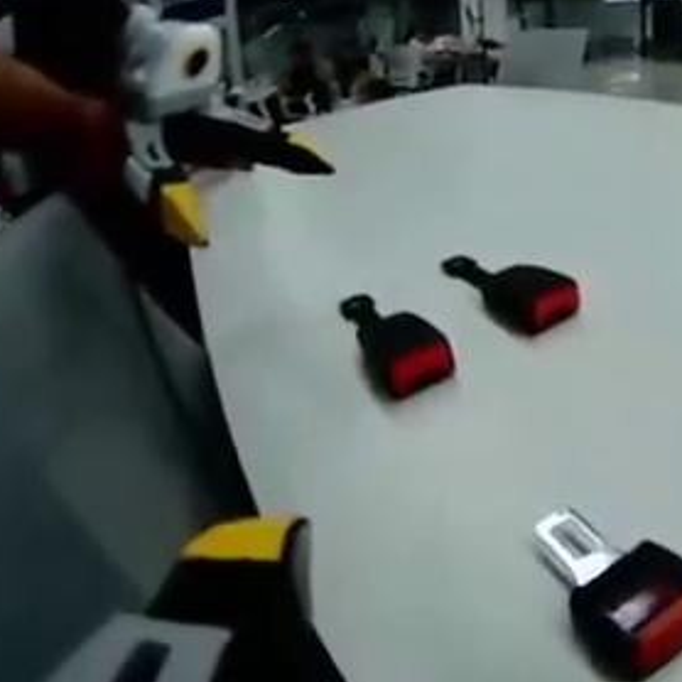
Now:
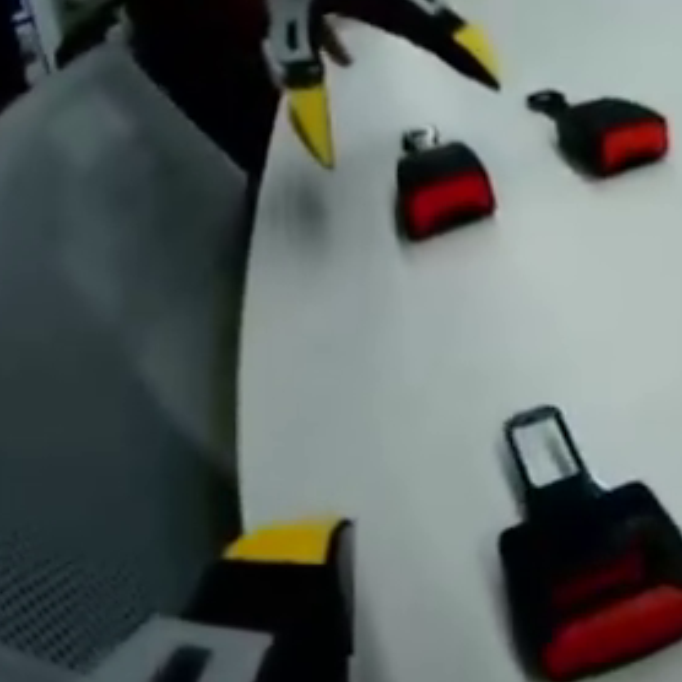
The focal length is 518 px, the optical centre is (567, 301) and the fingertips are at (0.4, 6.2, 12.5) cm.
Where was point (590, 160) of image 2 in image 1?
[520, 321]
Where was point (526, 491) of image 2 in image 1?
[565, 567]
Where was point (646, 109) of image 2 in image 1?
[557, 274]
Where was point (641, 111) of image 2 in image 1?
[554, 276]
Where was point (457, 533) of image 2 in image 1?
[520, 609]
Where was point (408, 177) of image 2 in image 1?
[376, 347]
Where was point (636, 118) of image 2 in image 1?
[552, 284]
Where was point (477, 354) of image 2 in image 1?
[477, 483]
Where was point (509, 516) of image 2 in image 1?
[555, 588]
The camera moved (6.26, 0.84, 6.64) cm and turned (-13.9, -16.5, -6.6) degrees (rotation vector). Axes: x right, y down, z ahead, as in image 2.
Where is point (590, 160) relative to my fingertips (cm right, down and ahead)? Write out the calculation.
Match in image 1: (520, 321)
Lens distortion: small
With the camera's turn undone = (520, 321) rotated by (13.9, 16.5, 6.6) degrees = (677, 196)
Disparity in x = 677 - 590 = 87 px
Pixels from centre = 677 - 567 = 110 px
Depth = (focal length * move right - pixels from centre * move ahead) / disparity = (518 * 6.26 - 110 * 6.64) / 87 = (3242.68 - 730.4) / 87 = 2512.28 / 87 = 28.9 cm
Right of the camera ~ 1.3 cm
Down from the camera ~ -8.1 cm
Offset = (right, down, depth) - fingertips = (1.3, -8.1, 28.9) - (0.4, 6.2, 12.5) = (0.9, -14.3, 16.4) cm
Between the fingers? no
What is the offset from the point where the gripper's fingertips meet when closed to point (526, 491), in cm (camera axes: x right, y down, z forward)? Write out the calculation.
Match in image 1: (565, 567)
Lens distortion: significant, but it mostly cancels in the depth
With the camera's turn undone = (565, 567) rotated by (13.9, 16.5, 6.6) degrees = (689, 435)
Disparity in x = 689 - 526 = 163 px
Pixels from centre = 689 - 567 = 122 px
Depth = (focal length * move right - pixels from centre * move ahead) / disparity = (518 * 6.26 - 122 * 6.64) / 163 = (3242.68 - 810.08) / 163 = 2432.6 / 163 = 14.9 cm
Right of the camera ~ -1.3 cm
Down from the camera ~ 5.8 cm
Offset = (right, down, depth) - fingertips = (-1.3, 5.8, 14.9) - (0.4, 6.2, 12.5) = (-1.7, -0.4, 2.4) cm
Between the fingers? no
